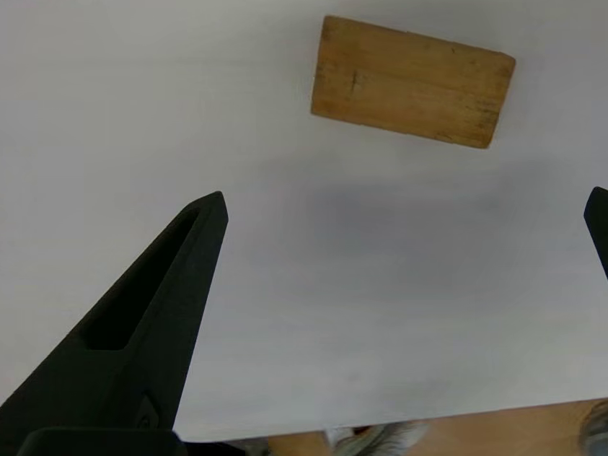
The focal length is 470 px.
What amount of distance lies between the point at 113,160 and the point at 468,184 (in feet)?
0.486

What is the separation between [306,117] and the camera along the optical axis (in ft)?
0.612

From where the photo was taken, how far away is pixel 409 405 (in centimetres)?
22.8

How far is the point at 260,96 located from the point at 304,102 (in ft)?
0.057

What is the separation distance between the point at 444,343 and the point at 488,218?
64mm

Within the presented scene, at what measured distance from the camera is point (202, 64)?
0.183 meters

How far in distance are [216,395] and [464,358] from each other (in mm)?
125

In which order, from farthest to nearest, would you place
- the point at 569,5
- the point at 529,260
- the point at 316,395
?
the point at 316,395, the point at 529,260, the point at 569,5

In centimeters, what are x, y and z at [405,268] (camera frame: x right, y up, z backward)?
(4.6, -1.8, -20.5)

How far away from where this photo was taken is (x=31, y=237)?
0.701 feet

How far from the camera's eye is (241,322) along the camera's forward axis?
0.225 meters

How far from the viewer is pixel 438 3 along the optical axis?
0.167 meters

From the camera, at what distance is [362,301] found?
0.701 ft

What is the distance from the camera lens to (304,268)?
212mm

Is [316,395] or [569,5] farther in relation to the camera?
[316,395]

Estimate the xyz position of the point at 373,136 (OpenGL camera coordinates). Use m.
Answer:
(0.029, 0.037, -0.186)

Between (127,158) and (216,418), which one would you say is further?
(216,418)

